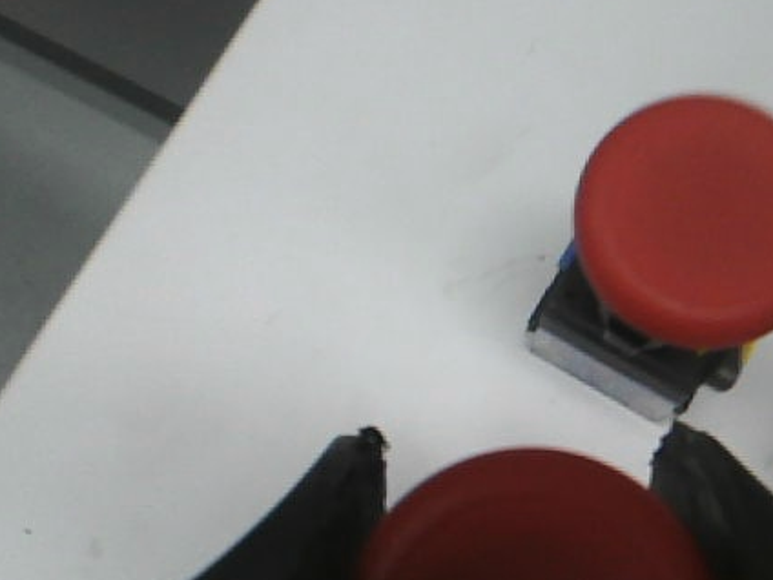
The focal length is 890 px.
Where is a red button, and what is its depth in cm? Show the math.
Location: (704, 216)
Edge pixels: (678, 346), (727, 99)
Span in pixels = √((727 − 678)² + (346 − 99)²) = 252 px
Physical span ≈ 3.8 cm
Distance from the camera = focal length × physical span ÷ span in pixels = 890 × 3.8 ÷ 252 = 13.4 cm
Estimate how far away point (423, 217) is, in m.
0.207
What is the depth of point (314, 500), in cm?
10.1
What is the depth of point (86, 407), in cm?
19.2
